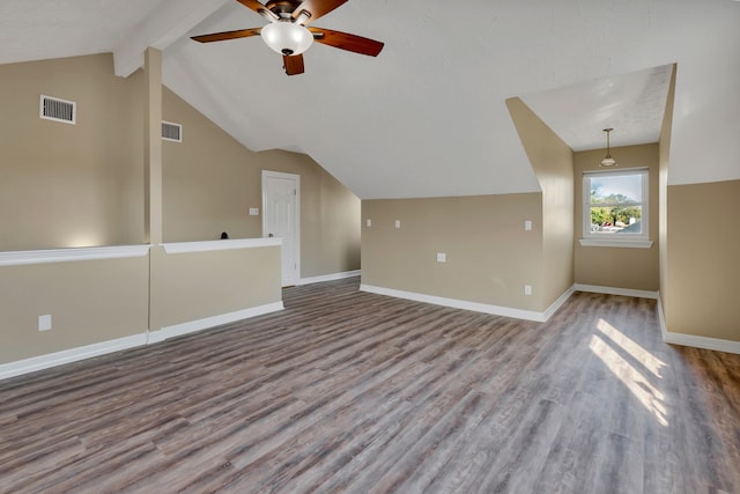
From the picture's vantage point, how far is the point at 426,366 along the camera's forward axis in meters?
3.17

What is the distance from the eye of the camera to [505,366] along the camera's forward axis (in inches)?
125

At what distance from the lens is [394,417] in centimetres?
236

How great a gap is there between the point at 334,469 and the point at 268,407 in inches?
31.3

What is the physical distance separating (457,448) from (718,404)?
2.01 m

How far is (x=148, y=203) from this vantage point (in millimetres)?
3840

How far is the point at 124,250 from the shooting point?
360 centimetres

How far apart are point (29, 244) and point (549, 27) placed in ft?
17.8

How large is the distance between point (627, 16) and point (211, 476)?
12.1ft

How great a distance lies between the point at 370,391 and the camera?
2705 mm

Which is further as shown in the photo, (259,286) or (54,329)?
(259,286)

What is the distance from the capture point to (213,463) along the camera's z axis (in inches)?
75.0

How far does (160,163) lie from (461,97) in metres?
3.27

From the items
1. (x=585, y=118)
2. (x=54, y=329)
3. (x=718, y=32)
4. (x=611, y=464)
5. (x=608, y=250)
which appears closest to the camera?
(x=611, y=464)

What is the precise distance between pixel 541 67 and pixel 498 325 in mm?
2835

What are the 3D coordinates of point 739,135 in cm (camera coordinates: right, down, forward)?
(313, -94, 304)

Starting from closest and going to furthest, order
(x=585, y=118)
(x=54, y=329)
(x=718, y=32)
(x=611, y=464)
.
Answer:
(x=611, y=464)
(x=718, y=32)
(x=54, y=329)
(x=585, y=118)

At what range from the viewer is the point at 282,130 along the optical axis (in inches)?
203

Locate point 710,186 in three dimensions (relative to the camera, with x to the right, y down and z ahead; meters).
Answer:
(3.37, -0.60, 3.56)

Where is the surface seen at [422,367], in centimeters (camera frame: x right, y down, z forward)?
(46, 105, 315)

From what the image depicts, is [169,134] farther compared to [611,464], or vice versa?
[169,134]

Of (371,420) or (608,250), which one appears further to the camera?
(608,250)

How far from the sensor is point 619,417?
2377 millimetres
